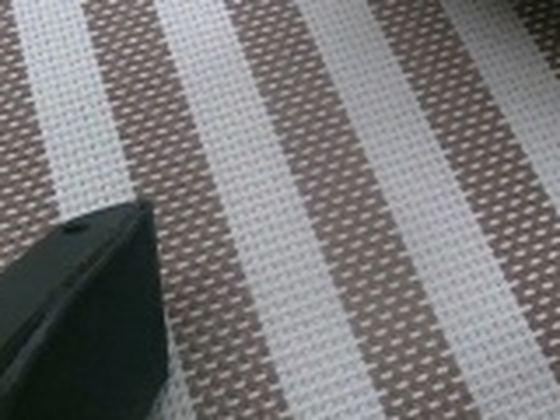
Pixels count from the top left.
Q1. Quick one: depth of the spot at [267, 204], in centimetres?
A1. Approximately 11.3 centimetres

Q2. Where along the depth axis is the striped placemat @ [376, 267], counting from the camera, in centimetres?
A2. Approximately 10.7 centimetres

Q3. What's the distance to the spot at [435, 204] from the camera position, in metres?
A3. Approximately 0.110 metres

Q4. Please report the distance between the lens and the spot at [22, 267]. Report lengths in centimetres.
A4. Approximately 7.8 centimetres

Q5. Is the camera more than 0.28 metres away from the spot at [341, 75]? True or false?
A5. False

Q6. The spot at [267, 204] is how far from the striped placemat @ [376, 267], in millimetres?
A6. Approximately 19 millimetres

